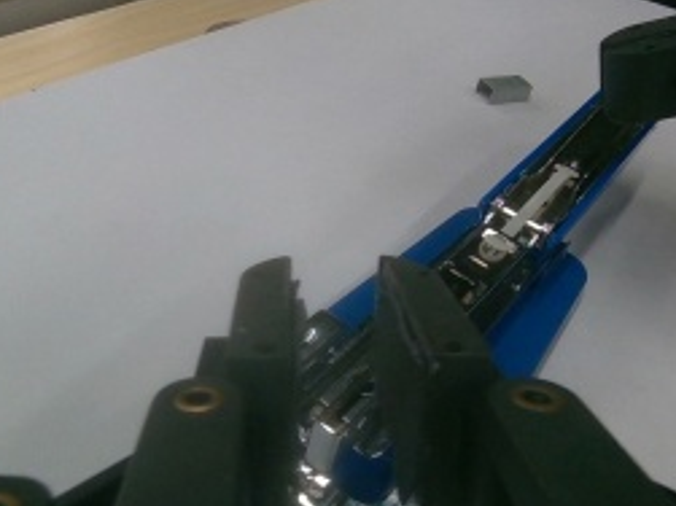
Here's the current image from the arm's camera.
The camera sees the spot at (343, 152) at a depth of 0.25 m.
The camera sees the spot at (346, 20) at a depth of 0.35 m.
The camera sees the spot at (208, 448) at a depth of 0.06 m.
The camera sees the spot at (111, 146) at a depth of 0.23 m.
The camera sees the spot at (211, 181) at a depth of 0.22 m.
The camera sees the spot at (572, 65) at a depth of 0.34 m.
